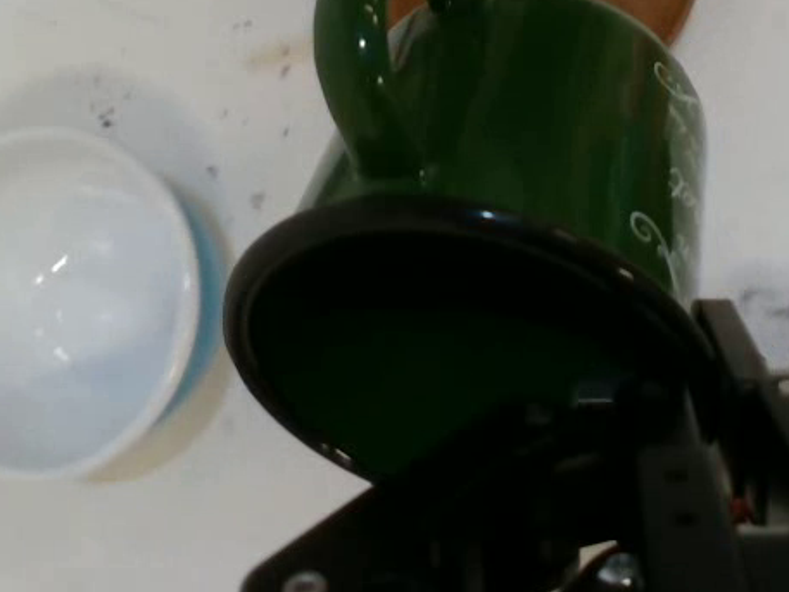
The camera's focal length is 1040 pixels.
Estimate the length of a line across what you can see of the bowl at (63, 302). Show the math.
True size ≈ 14.2 cm
Edges: (82, 132), (82, 475)
Size in the image = 475 - 132 = 343 px
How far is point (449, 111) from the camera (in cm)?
16.4
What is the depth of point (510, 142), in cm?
15.8
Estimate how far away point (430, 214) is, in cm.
13.9
